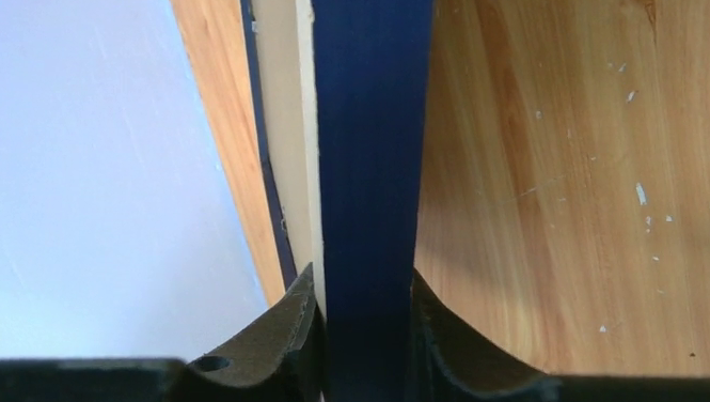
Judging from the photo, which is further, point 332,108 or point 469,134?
point 469,134

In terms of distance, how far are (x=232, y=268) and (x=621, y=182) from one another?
1.646ft

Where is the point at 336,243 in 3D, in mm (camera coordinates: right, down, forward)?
(-3, 8, 88)

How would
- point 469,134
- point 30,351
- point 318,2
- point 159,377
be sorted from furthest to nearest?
point 30,351 → point 469,134 → point 318,2 → point 159,377

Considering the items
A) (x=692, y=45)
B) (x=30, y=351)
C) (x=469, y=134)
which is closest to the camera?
(x=692, y=45)

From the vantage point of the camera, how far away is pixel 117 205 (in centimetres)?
52.9

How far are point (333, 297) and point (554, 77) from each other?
151 millimetres

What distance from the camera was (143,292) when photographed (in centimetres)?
54.2

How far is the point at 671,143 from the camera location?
0.163m

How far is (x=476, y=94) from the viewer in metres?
0.229

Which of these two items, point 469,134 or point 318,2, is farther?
point 469,134

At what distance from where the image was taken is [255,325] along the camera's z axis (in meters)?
0.092

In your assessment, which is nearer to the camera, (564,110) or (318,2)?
(318,2)

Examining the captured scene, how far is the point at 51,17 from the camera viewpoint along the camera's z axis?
19.54 inches

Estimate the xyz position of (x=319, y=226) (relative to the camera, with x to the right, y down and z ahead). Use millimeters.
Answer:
(-6, 5, 86)

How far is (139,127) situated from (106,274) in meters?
0.170

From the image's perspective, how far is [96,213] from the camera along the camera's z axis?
0.518m

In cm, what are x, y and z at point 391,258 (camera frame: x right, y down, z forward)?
(0.7, 1.1, 9.1)

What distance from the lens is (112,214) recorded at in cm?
52.6

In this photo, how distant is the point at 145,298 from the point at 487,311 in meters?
0.428

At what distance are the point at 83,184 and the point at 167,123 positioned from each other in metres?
0.114

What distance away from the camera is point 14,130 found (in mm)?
480

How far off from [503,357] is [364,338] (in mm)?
33
